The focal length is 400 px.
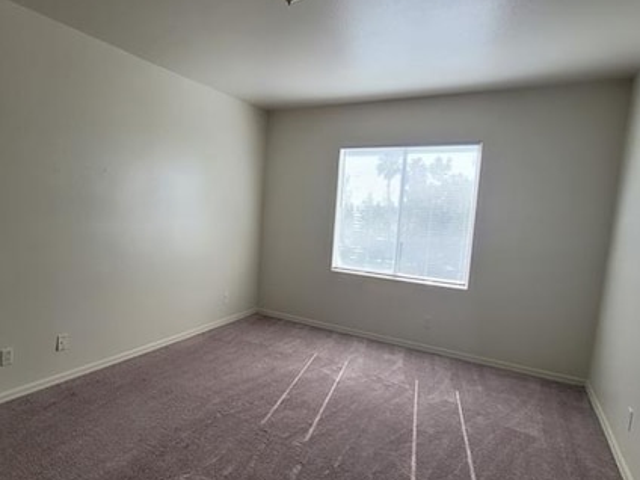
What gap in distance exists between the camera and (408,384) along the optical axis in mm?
3456

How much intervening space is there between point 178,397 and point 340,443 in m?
1.19

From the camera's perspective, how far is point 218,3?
7.54ft

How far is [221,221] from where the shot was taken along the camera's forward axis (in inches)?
172

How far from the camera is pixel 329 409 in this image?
2873 millimetres

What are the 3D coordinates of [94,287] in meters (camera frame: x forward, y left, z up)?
(2.97, 1.83, -0.38)

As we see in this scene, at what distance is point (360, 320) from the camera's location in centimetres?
461

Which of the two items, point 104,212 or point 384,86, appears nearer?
point 104,212

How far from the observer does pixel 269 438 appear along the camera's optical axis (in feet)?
7.91

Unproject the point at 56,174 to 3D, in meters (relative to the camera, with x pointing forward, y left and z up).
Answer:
(2.62, 1.89, 0.47)

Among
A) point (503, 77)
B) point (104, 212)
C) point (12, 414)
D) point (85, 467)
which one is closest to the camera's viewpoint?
point (85, 467)

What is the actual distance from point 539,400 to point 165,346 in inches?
128

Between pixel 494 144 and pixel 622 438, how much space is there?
8.20 ft

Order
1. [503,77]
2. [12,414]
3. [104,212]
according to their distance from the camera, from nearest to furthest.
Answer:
[12,414], [104,212], [503,77]

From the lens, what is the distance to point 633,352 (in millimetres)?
2676

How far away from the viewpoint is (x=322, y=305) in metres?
4.80

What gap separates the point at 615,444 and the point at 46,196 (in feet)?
13.3

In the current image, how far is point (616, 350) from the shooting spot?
303 cm

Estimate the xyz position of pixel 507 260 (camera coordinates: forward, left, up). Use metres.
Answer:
(4.00, -1.70, -0.20)

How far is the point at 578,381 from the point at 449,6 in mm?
3287

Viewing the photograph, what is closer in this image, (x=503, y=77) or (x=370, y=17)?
(x=370, y=17)

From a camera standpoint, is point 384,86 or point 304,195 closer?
point 384,86

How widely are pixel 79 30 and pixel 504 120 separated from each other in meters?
3.66
